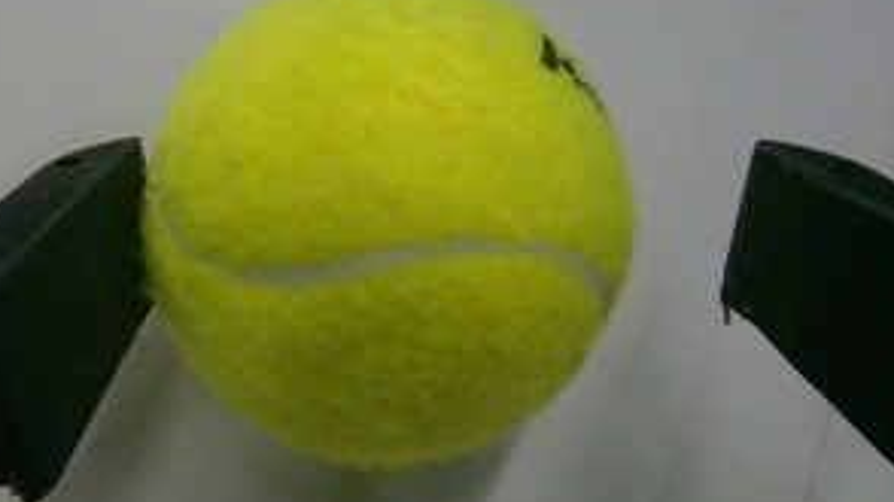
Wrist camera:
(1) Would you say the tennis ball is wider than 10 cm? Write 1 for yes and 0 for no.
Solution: 0
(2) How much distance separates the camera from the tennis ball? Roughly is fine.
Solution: Roughly 6 cm from the viewpoint.
